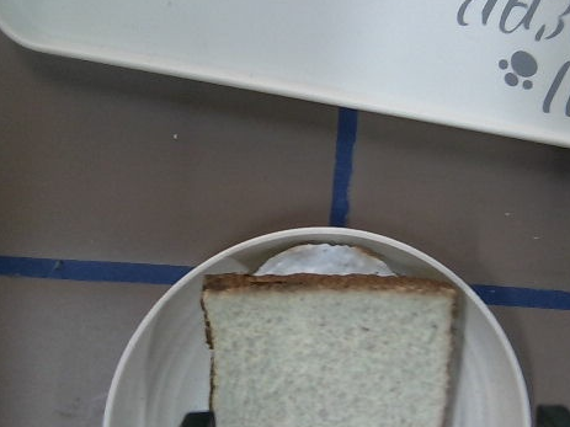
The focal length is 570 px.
Question: Find the real distance, not the image one, between the spot at <377, 276> and the spot at <554, 276>. Answer in mm.
Answer: 110 millimeters.

Question: What is the depth value of the spot at <401, 293> (mm)?
Answer: 238 millimeters.

Question: I'd like to know the distance between the spot at <150, 197> and the spot at <511, 394>. Answer in mm.
Answer: 204 millimeters.

Question: Measured from the camera, is the spot at <150, 197> farther than the spot at <377, 276>? Reply YES or NO.
Answer: YES.

Question: So how far away from us is the spot at <511, 394> in this picture (mm)?
Answer: 265 millimeters.

Question: what is distance of the spot at <296, 407> to the camera
Answer in mm.
Answer: 250 millimeters.

Question: what depth is the spot at <554, 276> at
Answer in mm.
Answer: 288 millimeters.

Question: Camera distance of the spot at <368, 47> (mm)?
Answer: 293 millimeters.

